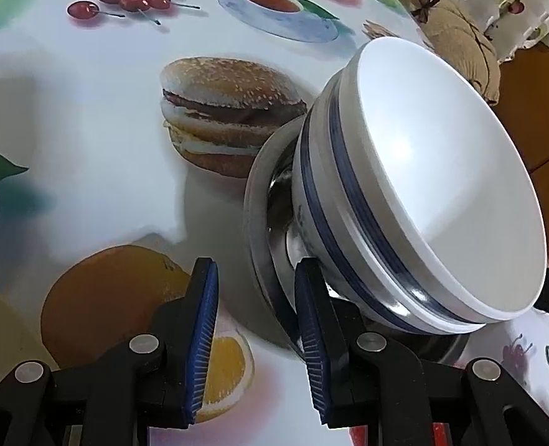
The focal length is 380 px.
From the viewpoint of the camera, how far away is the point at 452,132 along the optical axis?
0.160 m

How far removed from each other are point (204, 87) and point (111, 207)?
89mm

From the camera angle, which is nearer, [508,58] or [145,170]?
[145,170]

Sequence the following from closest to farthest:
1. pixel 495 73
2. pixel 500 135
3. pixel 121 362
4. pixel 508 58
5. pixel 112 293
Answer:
pixel 121 362 → pixel 112 293 → pixel 500 135 → pixel 495 73 → pixel 508 58

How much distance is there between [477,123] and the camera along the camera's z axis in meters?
0.156

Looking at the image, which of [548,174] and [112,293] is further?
[548,174]

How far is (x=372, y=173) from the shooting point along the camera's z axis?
0.095m

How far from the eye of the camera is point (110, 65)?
0.558 ft

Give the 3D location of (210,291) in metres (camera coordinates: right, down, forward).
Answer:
(-0.018, 0.020, 0.107)

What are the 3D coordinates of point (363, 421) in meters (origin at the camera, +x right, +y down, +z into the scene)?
(0.019, 0.042, 0.072)

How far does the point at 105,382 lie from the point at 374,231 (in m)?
0.074

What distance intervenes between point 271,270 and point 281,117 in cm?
11.4

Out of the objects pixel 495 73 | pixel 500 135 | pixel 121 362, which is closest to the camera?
pixel 121 362

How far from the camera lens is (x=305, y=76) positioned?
9.57 inches

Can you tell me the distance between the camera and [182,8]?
214 millimetres

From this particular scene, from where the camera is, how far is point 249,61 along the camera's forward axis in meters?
0.223

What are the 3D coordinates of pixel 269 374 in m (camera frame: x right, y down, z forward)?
(-0.002, 0.063, 0.151)

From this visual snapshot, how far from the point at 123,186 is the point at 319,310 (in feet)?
0.328

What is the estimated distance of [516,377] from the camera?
0.231 metres

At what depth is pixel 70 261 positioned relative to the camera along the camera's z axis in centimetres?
12.8

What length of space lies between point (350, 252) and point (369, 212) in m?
0.013

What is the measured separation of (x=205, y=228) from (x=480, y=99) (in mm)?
139

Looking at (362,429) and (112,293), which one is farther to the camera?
(362,429)
